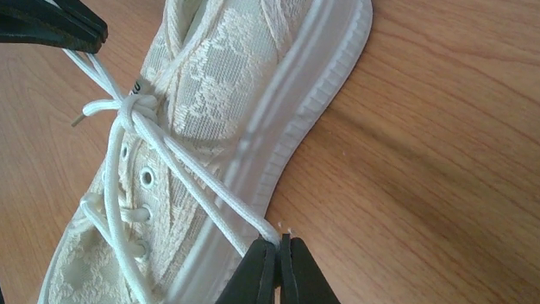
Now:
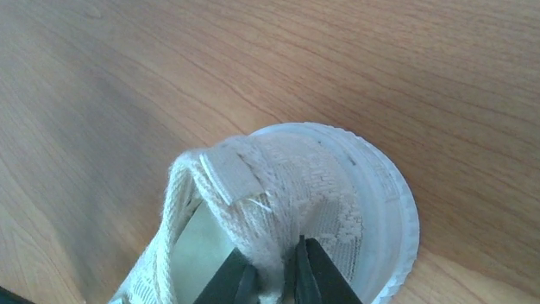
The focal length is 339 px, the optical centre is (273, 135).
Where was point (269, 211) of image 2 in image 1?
out of view
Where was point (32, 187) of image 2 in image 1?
[69, 73]
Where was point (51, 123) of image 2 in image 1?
hidden
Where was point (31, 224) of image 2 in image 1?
[66, 104]
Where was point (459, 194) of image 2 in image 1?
[480, 0]
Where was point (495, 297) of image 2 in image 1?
[508, 75]
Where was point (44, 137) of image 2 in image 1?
hidden
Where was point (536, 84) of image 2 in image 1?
out of view
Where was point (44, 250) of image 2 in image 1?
[77, 123]
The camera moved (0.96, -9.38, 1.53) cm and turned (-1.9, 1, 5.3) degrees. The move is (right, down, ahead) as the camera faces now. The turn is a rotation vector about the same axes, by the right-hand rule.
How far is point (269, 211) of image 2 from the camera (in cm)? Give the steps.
Same point in image 1: out of view, so can't triangulate
Depth by eye: about 7.9 cm
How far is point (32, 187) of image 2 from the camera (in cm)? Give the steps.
Same point in image 1: (69, 73)
Lens distortion: small
Corrected for the turn = (69, 73) rotated by (1.9, -1, -5.3) degrees = (54, 80)
Disparity in y = 80 - 187 = -107 px
Pixels from centre = 80 - 135 = -55 px
Depth = (focal length * move down - pixels from centre * move ahead) / disparity = (339 * (-9.38) - (-55) * 1.53) / (-107) = (-3179.82 - (-84.15)) / (-107) = -3095.67 / (-107) = 28.9 cm
